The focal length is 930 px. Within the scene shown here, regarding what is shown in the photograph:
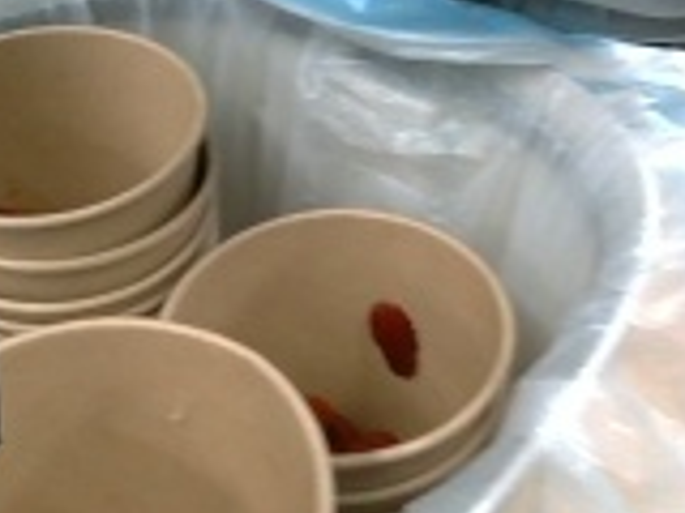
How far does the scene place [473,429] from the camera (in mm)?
179

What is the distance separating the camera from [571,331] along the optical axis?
0.158m

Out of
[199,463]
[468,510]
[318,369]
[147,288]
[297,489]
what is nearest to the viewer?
[468,510]

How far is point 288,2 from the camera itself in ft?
0.751

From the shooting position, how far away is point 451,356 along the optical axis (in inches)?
9.02

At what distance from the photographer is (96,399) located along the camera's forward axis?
0.582 ft

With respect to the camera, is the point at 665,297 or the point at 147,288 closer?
the point at 665,297

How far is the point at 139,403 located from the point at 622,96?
12.4 centimetres

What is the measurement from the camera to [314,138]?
0.257m

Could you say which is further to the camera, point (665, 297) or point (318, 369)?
point (318, 369)

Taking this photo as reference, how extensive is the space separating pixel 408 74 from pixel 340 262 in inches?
1.97

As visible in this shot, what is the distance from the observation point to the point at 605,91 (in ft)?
0.688

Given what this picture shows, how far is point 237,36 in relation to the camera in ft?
0.858

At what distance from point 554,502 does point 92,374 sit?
0.285 feet

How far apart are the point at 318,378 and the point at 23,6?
127 millimetres

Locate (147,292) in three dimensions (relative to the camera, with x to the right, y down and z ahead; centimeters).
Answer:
(-4.5, 0.8, 21.2)

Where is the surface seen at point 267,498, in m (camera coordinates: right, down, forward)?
(-0.014, 0.044, 0.172)

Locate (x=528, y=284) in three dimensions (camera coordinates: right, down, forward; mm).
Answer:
(45, 7, 228)

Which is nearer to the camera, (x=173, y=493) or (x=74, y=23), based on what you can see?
(x=173, y=493)

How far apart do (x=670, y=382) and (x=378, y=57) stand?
0.113 metres

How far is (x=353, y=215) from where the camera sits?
0.739ft

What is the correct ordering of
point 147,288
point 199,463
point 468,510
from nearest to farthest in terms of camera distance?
point 468,510, point 199,463, point 147,288
